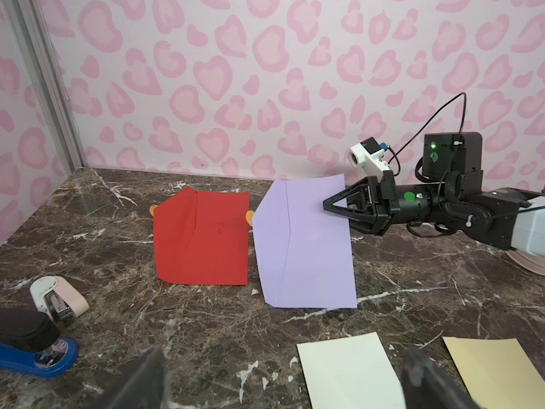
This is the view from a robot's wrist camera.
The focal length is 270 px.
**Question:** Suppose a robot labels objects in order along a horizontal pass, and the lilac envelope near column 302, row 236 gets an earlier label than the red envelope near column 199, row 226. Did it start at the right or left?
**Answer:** right

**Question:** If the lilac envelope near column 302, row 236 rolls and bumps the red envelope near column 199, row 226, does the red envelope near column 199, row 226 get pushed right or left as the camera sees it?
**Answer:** left

